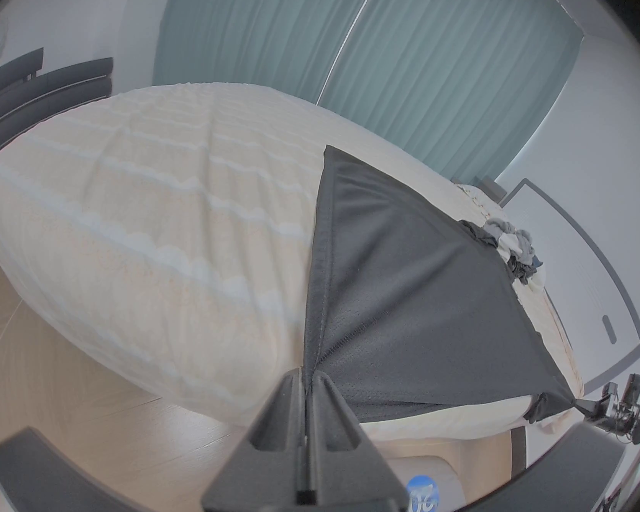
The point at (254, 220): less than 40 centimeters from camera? Yes
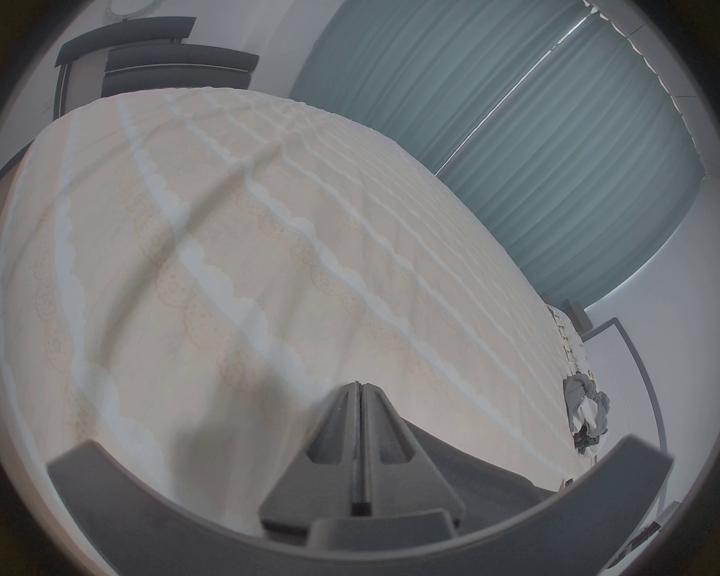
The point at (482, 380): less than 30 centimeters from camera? Yes
